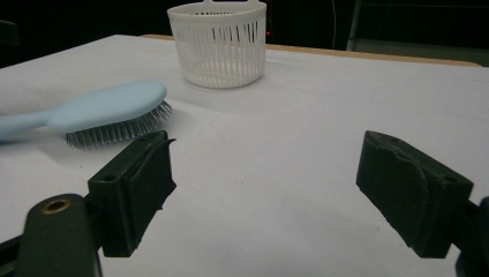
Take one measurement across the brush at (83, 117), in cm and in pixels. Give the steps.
Real size ≈ 5.3 cm
Opposite edges: (79, 96), (90, 146)
Apparent size = sqrt((90 - 79)^2 + (146 - 96)^2) = 51 px
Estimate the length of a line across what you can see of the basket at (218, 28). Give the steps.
Real size ≈ 11.7 cm
Opposite edges: (175, 43), (264, 43)
Apparent size = 264 - 175 = 89 px
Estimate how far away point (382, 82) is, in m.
0.325
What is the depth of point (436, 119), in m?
0.248
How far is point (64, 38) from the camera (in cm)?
115.0
